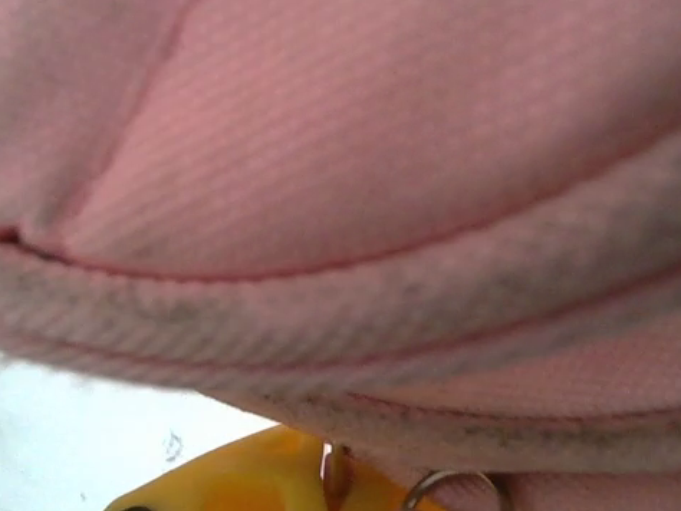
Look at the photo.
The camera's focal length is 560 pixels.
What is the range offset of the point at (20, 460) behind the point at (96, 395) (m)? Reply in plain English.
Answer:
Depth difference is 0.038m.
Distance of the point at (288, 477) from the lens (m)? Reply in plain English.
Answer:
Around 0.073m.
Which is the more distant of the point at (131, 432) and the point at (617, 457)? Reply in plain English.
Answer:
The point at (131, 432) is more distant.
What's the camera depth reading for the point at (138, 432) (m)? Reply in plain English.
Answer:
Depth: 0.198m.
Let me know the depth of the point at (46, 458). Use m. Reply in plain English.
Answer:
Roughly 0.232m from the viewpoint.
